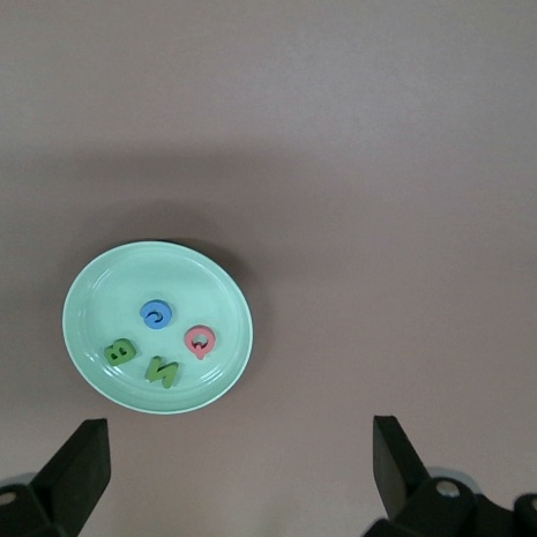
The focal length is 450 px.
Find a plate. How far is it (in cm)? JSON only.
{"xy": [135, 274], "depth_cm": 46.9}
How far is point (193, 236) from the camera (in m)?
0.462
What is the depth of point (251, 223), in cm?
45.8
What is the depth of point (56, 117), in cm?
42.6
